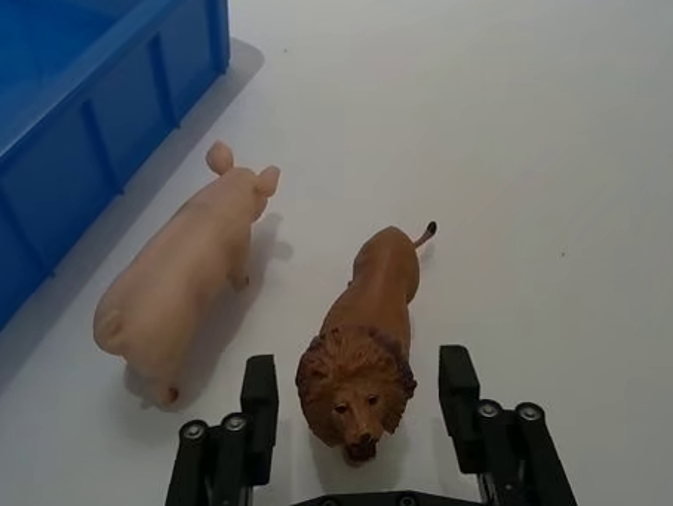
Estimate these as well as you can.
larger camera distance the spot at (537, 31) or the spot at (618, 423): The spot at (537, 31).
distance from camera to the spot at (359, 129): 29.6 centimeters.
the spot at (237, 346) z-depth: 22.3 centimeters.
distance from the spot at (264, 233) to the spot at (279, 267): 1.9 centimeters.
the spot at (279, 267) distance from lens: 24.5 centimeters.
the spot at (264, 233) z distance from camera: 25.4 centimeters.
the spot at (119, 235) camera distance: 24.7 centimeters.
